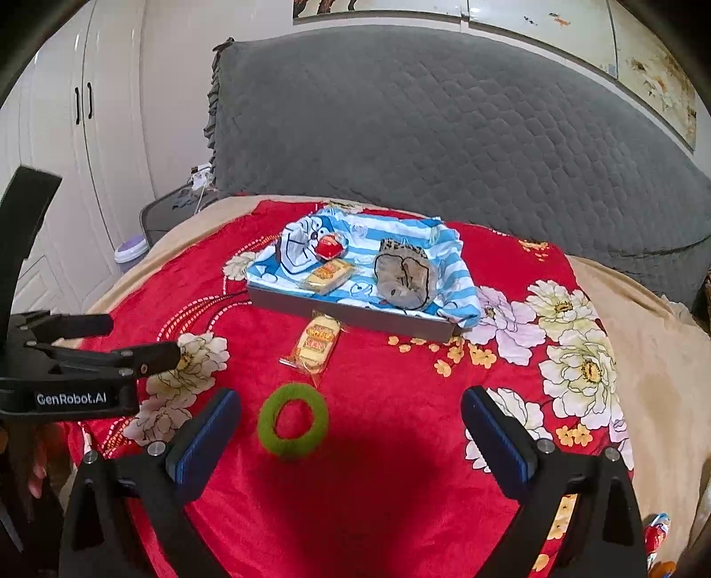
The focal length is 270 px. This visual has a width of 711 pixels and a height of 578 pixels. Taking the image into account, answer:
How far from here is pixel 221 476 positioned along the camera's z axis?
0.675 ft

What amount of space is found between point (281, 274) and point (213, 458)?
389 millimetres

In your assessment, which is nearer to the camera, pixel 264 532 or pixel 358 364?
pixel 264 532

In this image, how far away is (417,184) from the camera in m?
0.680

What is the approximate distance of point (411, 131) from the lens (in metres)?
0.605

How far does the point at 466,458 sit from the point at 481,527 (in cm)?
7.7

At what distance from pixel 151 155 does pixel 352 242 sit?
1.519 metres

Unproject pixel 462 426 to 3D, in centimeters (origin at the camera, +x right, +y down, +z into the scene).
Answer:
(11.4, 12.2, 25.1)

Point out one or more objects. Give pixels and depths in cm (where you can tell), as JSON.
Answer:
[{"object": "green fuzzy ring", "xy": [293, 420]}, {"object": "wrapped yellow snack", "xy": [317, 341], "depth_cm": 32.5}, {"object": "grey quilted headboard", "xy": [445, 134], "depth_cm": 58.1}, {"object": "grey tray", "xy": [338, 311], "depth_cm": 36.6}]

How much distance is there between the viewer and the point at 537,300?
39.0 centimetres

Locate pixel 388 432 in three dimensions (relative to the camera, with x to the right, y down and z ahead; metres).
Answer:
(0.035, 0.123, 0.254)

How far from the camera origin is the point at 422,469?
0.729 feet

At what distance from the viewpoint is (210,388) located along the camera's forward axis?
0.961 ft

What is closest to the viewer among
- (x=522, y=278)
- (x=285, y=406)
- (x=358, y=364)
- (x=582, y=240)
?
(x=285, y=406)

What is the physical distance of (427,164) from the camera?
64.2 cm

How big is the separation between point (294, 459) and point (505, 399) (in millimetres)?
236

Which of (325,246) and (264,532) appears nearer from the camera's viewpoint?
(264,532)

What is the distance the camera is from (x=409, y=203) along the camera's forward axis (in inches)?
28.06
